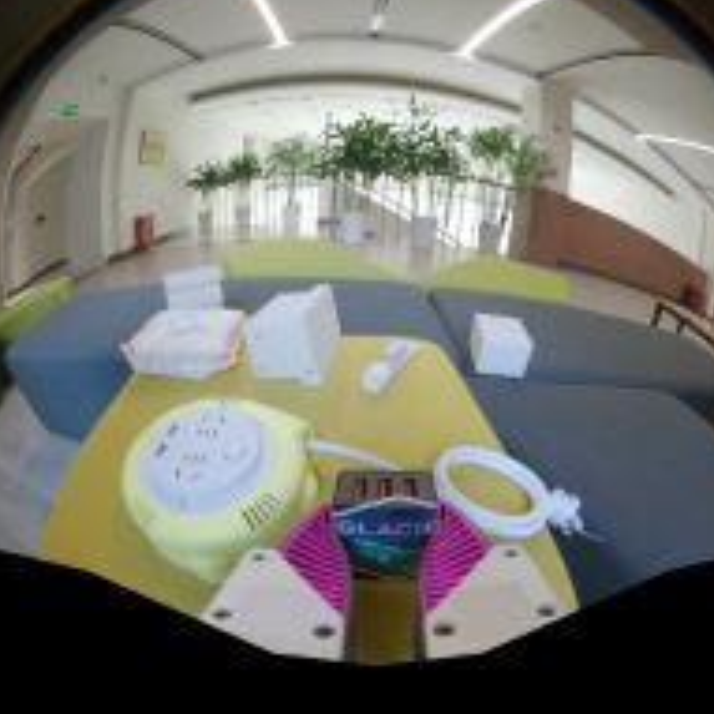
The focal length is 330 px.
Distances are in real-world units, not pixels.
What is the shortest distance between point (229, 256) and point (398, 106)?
566.6 cm

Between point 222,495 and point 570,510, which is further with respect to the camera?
point 570,510

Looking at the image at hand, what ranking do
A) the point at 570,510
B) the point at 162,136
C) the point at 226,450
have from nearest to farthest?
the point at 226,450 → the point at 570,510 → the point at 162,136

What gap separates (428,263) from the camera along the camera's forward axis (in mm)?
3206

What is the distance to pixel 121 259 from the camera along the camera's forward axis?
359.7 cm

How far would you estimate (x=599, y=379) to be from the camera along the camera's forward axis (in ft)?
1.473

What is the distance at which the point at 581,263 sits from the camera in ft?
13.702

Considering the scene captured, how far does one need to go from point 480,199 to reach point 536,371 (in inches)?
174.85

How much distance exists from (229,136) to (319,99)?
2.090 m

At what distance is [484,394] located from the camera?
1.315 feet

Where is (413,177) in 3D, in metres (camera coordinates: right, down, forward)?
(0.624, -2.116, 3.391)

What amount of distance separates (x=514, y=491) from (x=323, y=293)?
27.6cm

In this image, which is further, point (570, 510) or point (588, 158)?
point (588, 158)

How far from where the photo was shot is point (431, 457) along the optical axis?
250mm

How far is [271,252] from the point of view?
3.937 ft

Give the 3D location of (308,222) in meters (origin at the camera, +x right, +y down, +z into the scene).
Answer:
(-0.858, -2.316, 5.266)

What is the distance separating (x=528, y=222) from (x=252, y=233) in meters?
3.996

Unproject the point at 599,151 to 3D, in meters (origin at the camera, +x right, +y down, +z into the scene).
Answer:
(4.706, -4.214, 4.019)

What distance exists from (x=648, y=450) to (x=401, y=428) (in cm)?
34.3

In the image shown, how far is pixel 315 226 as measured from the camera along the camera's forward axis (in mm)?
5121

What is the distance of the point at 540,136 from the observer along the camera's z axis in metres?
3.135

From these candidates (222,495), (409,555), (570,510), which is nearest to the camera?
(409,555)

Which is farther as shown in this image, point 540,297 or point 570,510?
point 540,297
